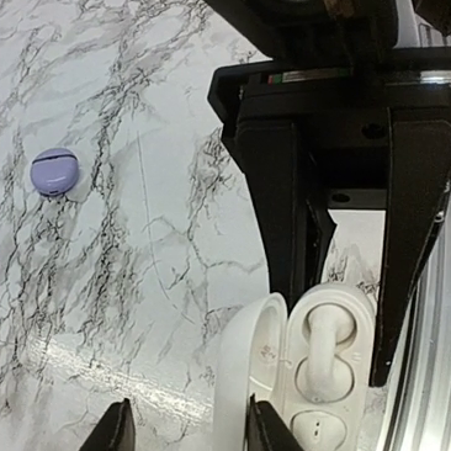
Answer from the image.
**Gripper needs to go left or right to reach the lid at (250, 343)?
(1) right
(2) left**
1

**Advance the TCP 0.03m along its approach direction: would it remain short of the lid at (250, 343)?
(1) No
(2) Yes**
1

